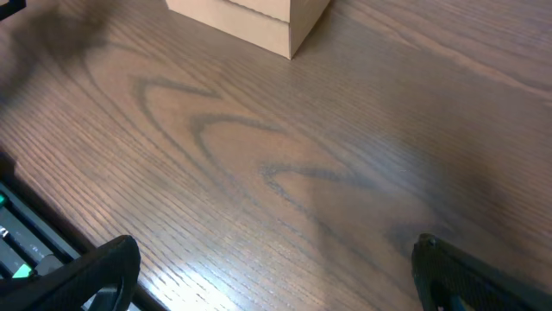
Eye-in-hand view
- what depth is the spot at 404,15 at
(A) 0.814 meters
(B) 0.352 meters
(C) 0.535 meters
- (B)
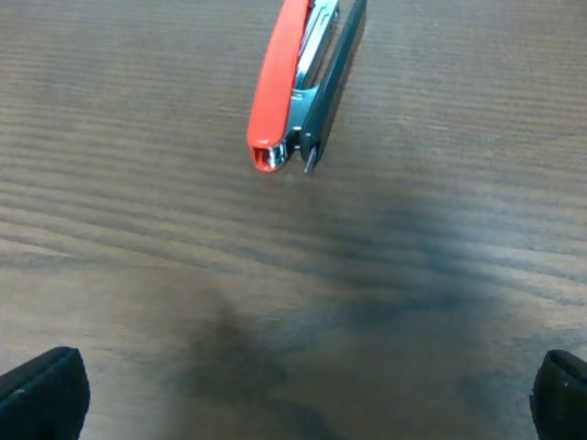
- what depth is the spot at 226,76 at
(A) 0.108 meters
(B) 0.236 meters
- (B)
